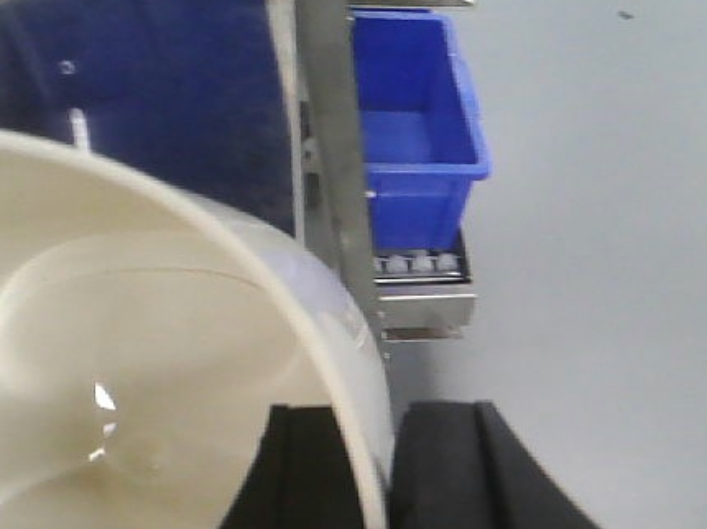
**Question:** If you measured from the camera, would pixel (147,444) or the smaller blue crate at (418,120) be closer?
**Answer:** Pixel (147,444).

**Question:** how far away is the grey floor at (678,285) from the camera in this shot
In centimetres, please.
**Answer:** 129.9 centimetres.

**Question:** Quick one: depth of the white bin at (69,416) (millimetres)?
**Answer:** 174 millimetres.

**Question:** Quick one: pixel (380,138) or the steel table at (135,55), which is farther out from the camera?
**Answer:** Pixel (380,138).

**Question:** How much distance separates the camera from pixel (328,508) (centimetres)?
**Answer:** 9.2 centimetres.

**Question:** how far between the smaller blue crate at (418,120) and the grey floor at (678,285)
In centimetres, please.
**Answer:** 50.8 centimetres.

